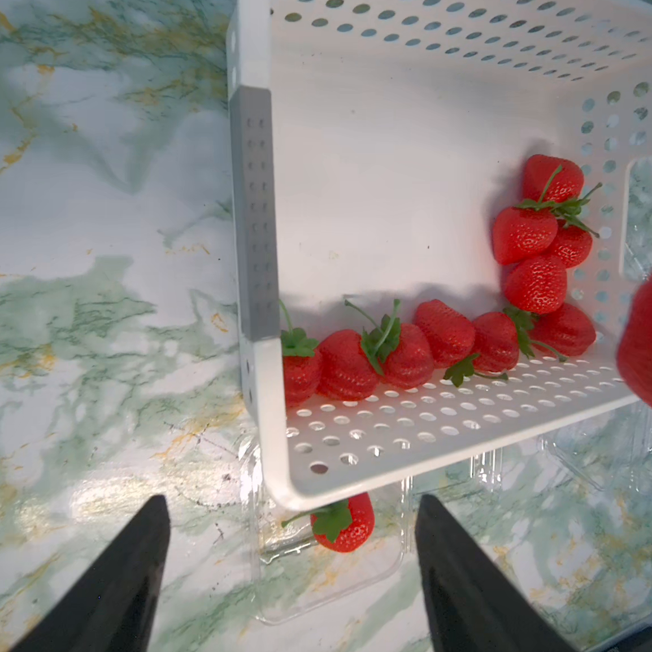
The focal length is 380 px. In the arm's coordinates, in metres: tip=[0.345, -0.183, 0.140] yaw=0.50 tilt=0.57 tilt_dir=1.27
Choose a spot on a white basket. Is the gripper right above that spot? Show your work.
White basket: at (404, 120)
Going straight down, the gripper lands at: (188, 383)
Error right in the image ~ 0.140 m
Error up in the image ~ 0.148 m
Image right, in the arm's axes = (cos(yaw), sin(yaw)) = (cos(0.50), sin(0.50)) = (0.878, 0.479)
Image up, in the arm's axes = (-sin(yaw), cos(yaw)) = (-0.479, 0.878)
Move = error right * image right + error up * image up = 0.140 * (0.878, 0.479) + 0.148 * (-0.479, 0.878) = (0.052, 0.197) m
Goal = tip + move = (0.345, -0.183) + (0.052, 0.197) = (0.397, 0.014) m
Distance to move = sqrt(0.052**2 + 0.197**2) = 0.204 m
Lined up (within 0.02 m)? 0.204 >= 0.02, so no
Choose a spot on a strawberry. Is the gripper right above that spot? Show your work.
Strawberry: at (446, 327)
Going straight down, the gripper lands at: (188, 383)
Error right in the image ~ 0.155 m
Error up in the image ~ 0.023 m
Image right, in the arm's axes = (cos(yaw), sin(yaw)) = (cos(0.50), sin(0.50)) = (0.878, 0.479)
Image up, in the arm's axes = (-sin(yaw), cos(yaw)) = (-0.479, 0.878)
Move = error right * image right + error up * image up = 0.155 * (0.878, 0.479) + 0.023 * (-0.479, 0.878) = (0.125, 0.094) m
Goal = tip + move = (0.345, -0.183) + (0.125, 0.094) = (0.470, -0.089) m
Distance to move = sqrt(0.125**2 + 0.094**2) = 0.156 m
Lined up (within 0.02 m)? 0.156 >= 0.02, so no
